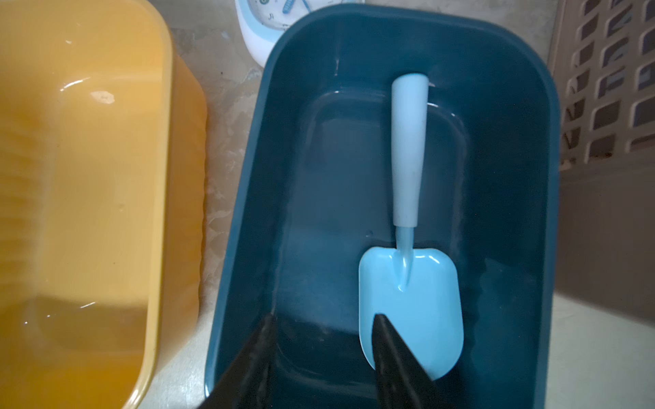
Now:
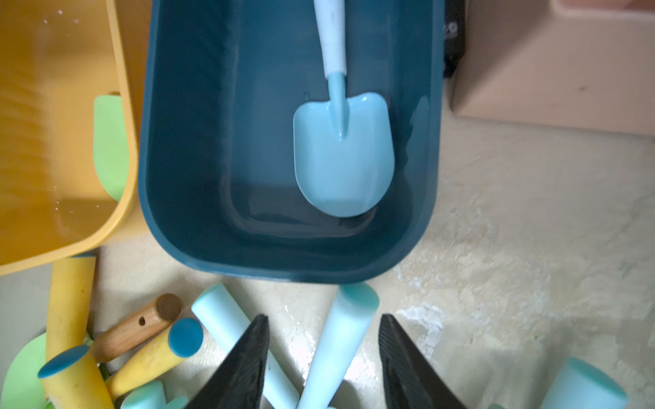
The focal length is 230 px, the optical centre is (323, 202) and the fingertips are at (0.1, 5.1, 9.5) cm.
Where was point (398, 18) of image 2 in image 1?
[469, 180]
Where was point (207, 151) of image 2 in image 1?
[262, 287]
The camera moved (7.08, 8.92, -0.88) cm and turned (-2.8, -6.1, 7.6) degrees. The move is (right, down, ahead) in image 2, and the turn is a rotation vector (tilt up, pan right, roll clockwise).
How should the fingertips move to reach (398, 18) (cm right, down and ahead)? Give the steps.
Same point in image 1: (469, 180)
Lens distortion: small, but non-square pixels can throw off triangulation
Depth by eye ≈ 17.4 cm
Right of the camera ≈ 5.7 cm
Down from the camera ≈ -13.0 cm
From the fingertips = (right, down, depth) − fingertips = (5.7, -13.0, 17.4) − (0.1, 5.1, 9.5) = (5.6, -18.1, 7.9) cm
Between the fingers? no
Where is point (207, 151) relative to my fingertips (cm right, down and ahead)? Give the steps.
Same point in image 1: (262, 287)
Lens distortion: small
Corrected for the turn = (262, 287) rotated by (2.8, 6.1, -7.6) degrees = (299, 278)
Shift in y = 278 − 151 = 127 px
Pixels from centre = 278 − 202 = 76 px
Depth = (focal length × move down − pixels from centre × move ahead) / shift = (230 × 8.92 − 76 × (-0.88)) / 127 = (2051.6 − (-66.88)) / 127 = 2118.48 / 127 = 16.7 cm
Right of the camera ≈ -8.4 cm
Down from the camera ≈ -3.5 cm
From the fingertips = (right, down, depth) − fingertips = (-8.4, -3.5, 16.7) − (0.1, 5.1, 9.5) = (-8.5, -8.6, 7.2) cm
Between the fingers? no
